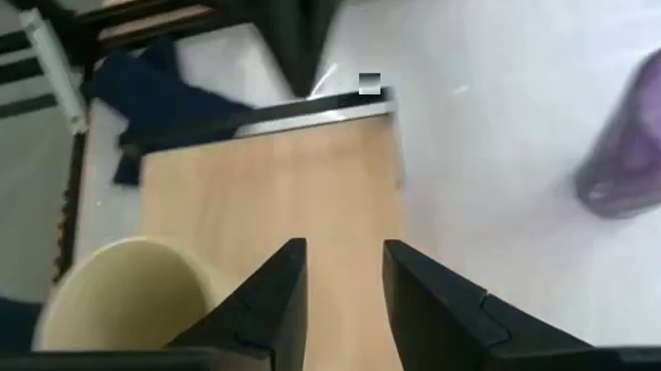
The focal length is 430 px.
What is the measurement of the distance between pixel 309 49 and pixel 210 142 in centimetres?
18.2

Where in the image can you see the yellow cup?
(131,298)

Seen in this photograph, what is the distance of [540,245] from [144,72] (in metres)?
0.49

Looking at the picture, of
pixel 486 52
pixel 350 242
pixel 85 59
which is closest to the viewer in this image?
pixel 350 242

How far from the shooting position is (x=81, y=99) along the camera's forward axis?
0.55 meters

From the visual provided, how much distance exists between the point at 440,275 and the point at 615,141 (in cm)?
29.5

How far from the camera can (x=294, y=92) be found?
0.18 m

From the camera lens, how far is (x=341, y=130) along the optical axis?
313mm

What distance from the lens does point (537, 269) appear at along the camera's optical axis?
1.325 ft

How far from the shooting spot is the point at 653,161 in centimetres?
27.9

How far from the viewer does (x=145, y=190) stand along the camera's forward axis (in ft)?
1.09

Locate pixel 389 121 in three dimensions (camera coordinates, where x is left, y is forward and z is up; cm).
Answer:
(-4.1, 30.8, 4.5)

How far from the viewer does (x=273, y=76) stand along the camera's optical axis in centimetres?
53.9

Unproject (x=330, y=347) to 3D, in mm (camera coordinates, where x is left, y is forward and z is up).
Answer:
(0, 272, -102)

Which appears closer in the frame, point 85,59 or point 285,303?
point 285,303

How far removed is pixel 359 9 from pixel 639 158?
1.212 feet

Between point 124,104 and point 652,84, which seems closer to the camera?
point 652,84

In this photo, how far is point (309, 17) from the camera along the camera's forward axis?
0.17m
